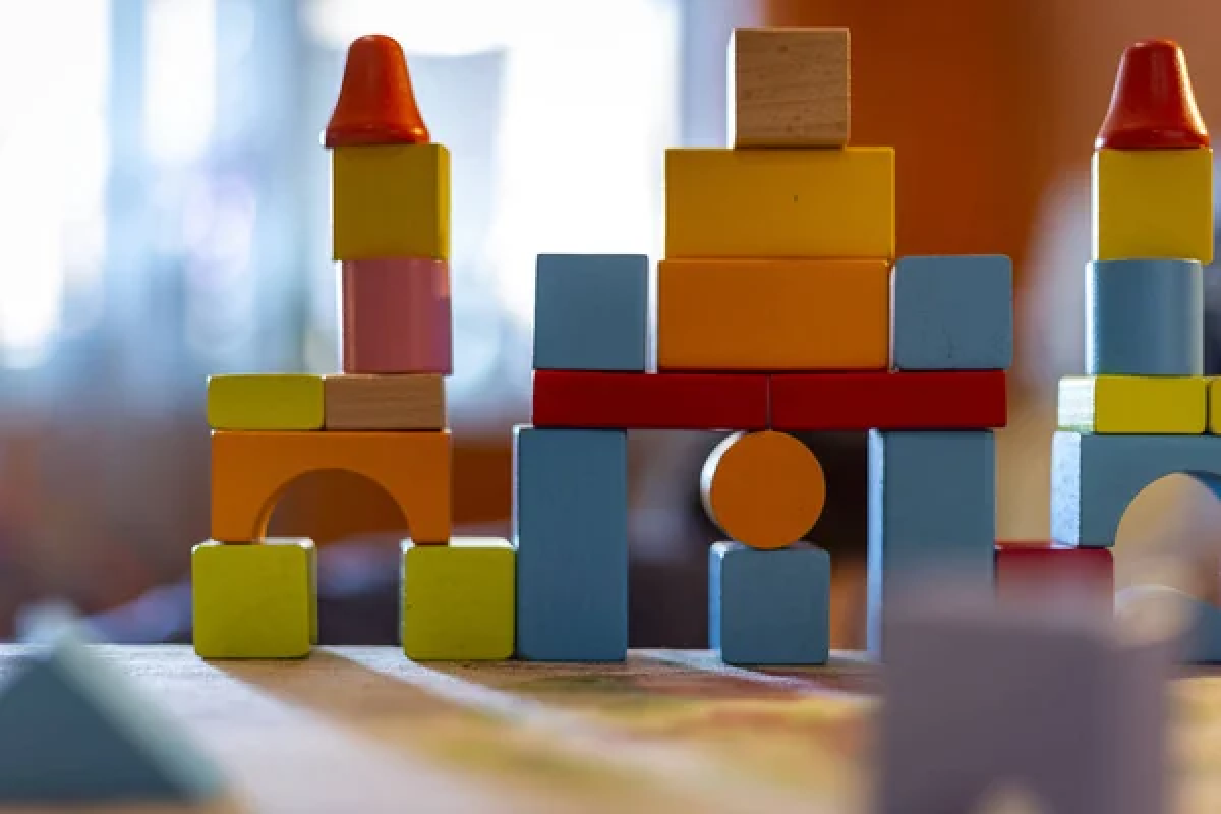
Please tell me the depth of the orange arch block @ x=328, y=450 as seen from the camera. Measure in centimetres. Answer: About 53.8cm.
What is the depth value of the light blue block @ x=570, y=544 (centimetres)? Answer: About 53.4cm.
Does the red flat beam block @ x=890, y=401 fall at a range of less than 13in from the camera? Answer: Nope.
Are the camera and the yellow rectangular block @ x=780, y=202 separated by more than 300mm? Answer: Yep.
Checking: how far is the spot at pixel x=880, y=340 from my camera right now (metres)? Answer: About 0.535m.
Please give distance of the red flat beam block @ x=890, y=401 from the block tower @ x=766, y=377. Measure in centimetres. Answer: About 3.3cm.
